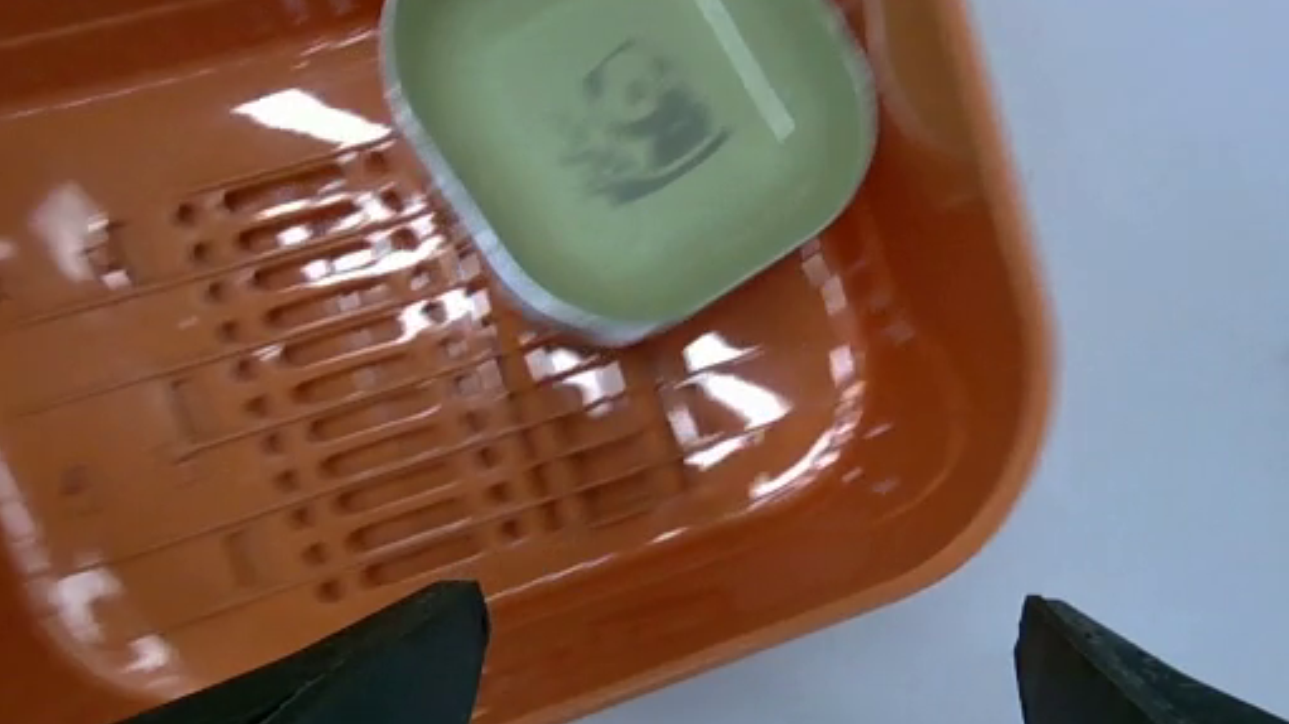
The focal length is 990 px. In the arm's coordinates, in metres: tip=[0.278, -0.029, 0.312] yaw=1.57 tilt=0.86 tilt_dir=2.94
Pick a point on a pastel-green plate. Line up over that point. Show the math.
Pastel-green plate: pixel (629, 102)
Going straight down, the gripper lands at: (627, 511)
Error right in the image ≈ -0.003 m
Error up in the image ≈ 0.152 m
Image right, in the arm's axes = (cos(yaw), sin(yaw)) = (cos(1.57), sin(1.57)) = (0.001, 1.000)
Image up, in the arm's axes = (-sin(yaw), cos(yaw)) = (-1.000, 0.001)
Move = error right × image right + error up × image up = -0.003 × (0.001, 1.000) + 0.152 × (-1.000, 0.001) = (-0.152, -0.003) m
Target = tip + move = (0.278, -0.029) + (-0.152, -0.003) = (0.126, -0.032) m
Length of the move = √((-0.152)² + (-0.003)²) = 0.152 m
Lined up before the move (within 0.02 m)? 0.152 ≥ 0.02, so no
